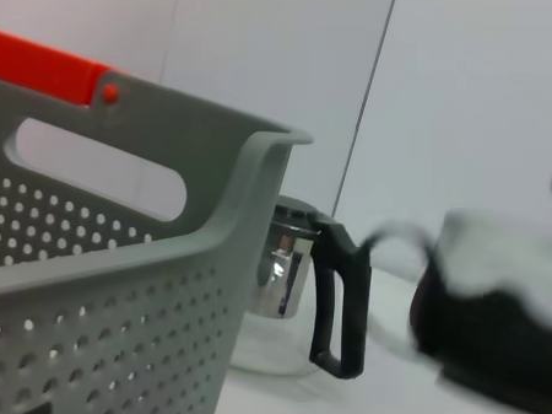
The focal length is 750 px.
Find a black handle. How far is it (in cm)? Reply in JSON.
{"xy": [335, 253], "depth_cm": 50.7}
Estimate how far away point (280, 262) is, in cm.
52.4
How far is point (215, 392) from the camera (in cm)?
31.9
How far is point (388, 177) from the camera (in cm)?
91.2
